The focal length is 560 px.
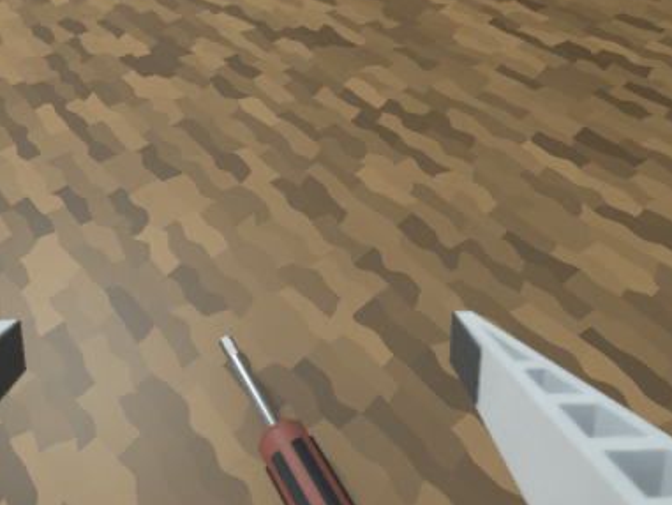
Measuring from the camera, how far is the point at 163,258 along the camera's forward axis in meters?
0.28

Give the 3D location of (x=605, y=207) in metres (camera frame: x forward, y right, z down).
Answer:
(0.301, 0.140, -0.025)

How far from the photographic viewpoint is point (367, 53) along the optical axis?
0.38 metres

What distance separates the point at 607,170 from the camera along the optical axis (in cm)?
31.7

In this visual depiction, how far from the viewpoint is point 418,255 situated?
0.925ft

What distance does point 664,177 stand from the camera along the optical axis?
0.31 metres

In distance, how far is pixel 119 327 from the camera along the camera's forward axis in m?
0.26

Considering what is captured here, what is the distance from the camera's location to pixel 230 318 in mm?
260

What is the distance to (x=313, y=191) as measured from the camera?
30.6cm

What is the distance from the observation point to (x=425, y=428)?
23.3cm
